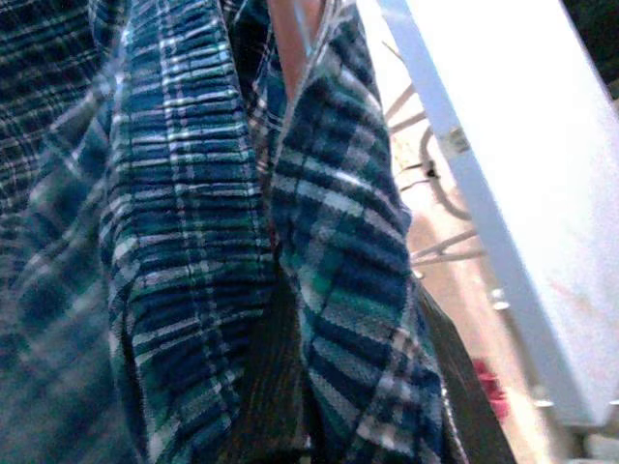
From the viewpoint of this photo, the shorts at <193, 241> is 3 inches away.
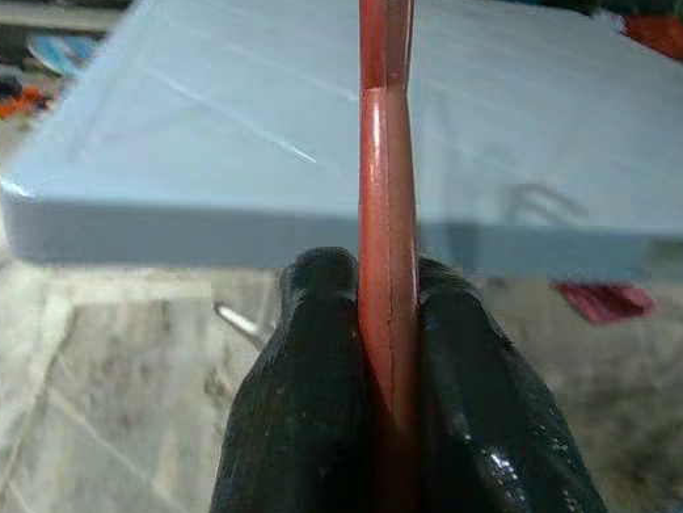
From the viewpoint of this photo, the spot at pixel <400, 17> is 4 inches away.
